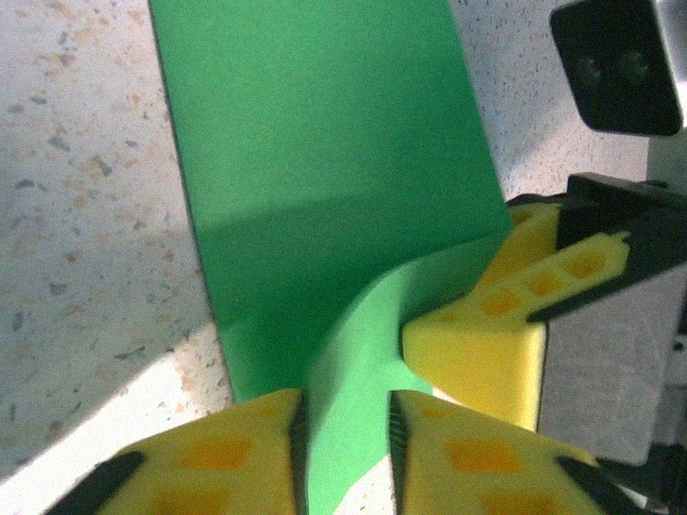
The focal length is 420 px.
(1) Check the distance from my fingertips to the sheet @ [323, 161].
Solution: 7.2 cm, roughly.
